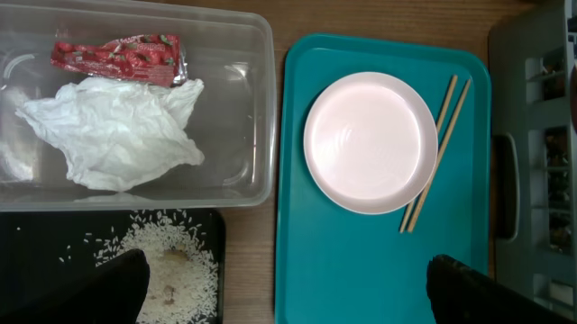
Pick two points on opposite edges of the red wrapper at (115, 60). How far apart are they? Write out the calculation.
Real size ≈ 13.3 cm
Opposite edges: (50, 60), (182, 60)
Size in pixels = 182 − 50 = 132 px
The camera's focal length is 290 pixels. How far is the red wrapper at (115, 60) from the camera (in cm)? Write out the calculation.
Distance = focal length × real size ÷ size in pixels = 290 × 13.3 ÷ 132 = 29.2 cm
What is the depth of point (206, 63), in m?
0.37
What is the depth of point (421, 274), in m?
0.41
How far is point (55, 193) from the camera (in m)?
0.33
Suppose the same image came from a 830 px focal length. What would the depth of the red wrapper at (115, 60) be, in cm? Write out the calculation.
Distance = focal length × real size ÷ size in pixels = 830 × 13.3 ÷ 132 = 83.6 cm
